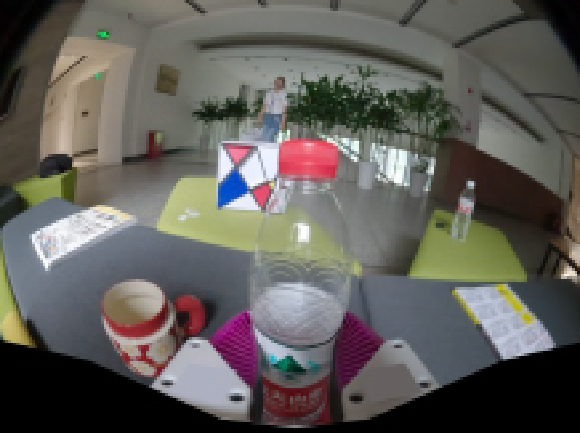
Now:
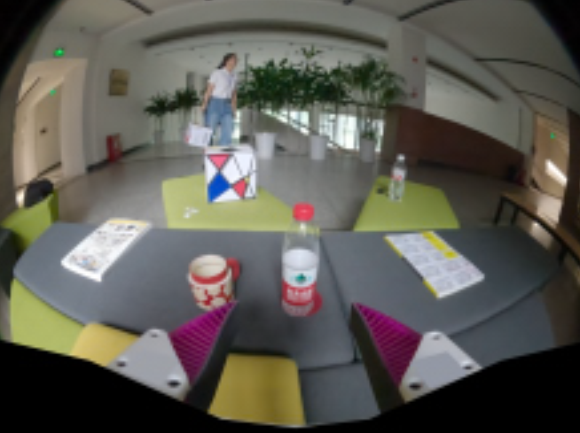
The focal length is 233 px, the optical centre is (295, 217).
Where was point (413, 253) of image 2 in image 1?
[491, 319]
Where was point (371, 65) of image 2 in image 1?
[427, 92]
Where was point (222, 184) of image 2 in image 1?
[238, 186]
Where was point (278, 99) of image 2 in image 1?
[329, 118]
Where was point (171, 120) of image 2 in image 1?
[219, 128]
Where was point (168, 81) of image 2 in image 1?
[221, 88]
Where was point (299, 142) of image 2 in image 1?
[347, 167]
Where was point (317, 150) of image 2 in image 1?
[366, 177]
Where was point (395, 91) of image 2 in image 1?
[450, 122]
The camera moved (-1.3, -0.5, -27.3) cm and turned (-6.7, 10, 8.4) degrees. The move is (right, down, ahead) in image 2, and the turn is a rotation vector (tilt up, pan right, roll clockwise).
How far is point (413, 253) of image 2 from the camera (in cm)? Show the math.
Match in image 1: (491, 319)
Lens distortion: too large to triangulate
Estimated depth: about 64.8 cm
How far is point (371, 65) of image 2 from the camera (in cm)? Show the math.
Match in image 1: (427, 92)
Lens distortion: too large to triangulate
Estimated depth: about 316.1 cm
